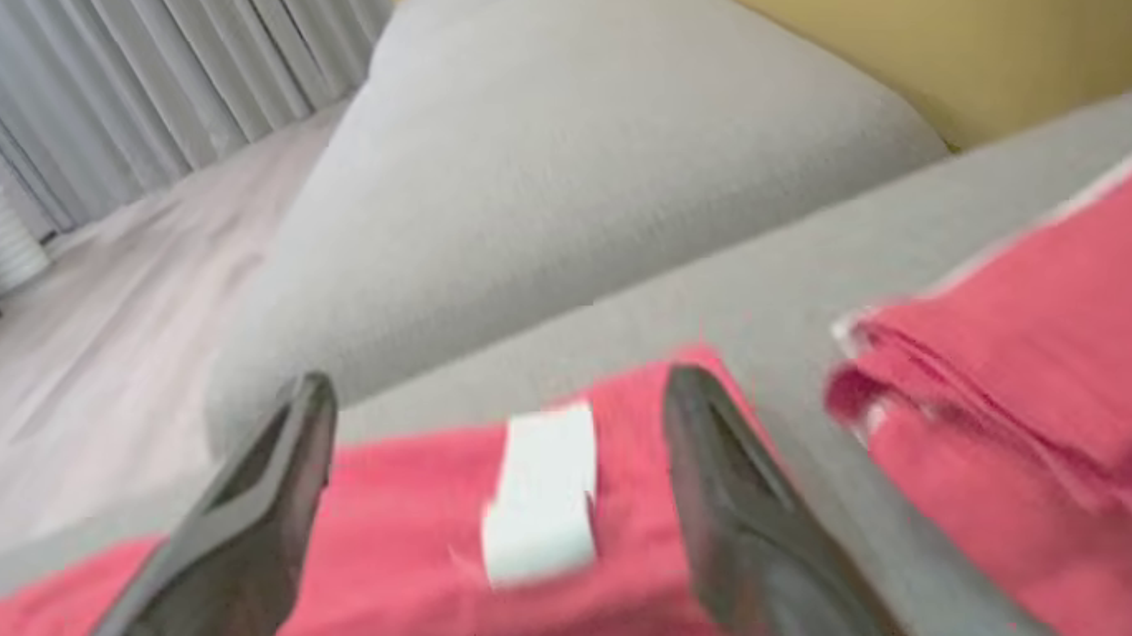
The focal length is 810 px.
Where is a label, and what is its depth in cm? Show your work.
Location: (536, 481)
Edge pixels: (496, 495), (594, 495)
Size in pixels = 594 − 496 = 98 px
Actual size ≈ 2.6 cm
Distance from the camera = focal length × actual size / size in pixels = 810 × 2.6 / 98 = 21.5 cm
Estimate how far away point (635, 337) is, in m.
0.337
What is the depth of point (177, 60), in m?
3.500
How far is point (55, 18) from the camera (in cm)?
340.8
